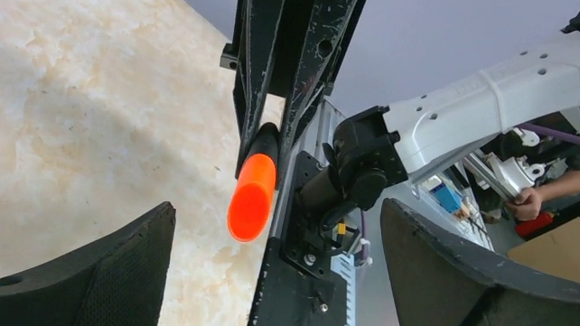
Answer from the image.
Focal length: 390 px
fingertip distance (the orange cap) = 1.2 cm
